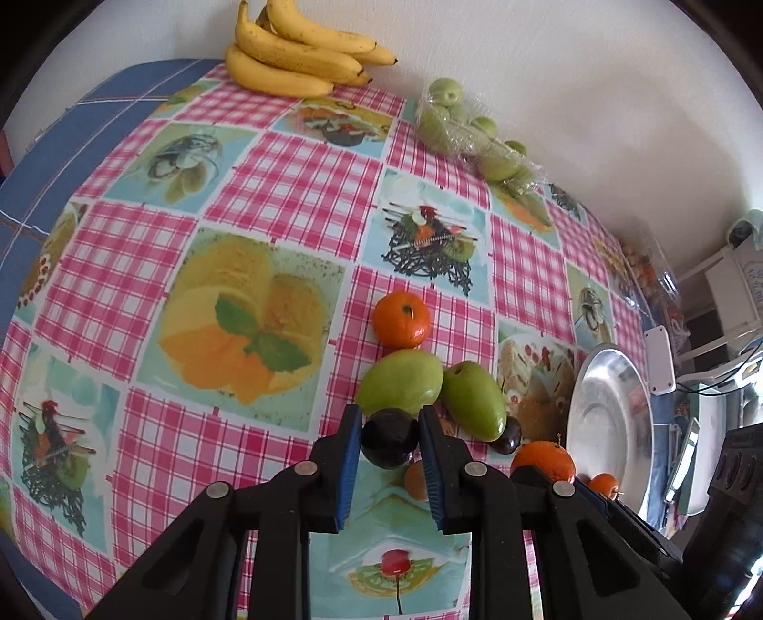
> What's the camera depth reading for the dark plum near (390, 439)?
I'd estimate 113 mm.
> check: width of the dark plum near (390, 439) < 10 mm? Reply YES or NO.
NO
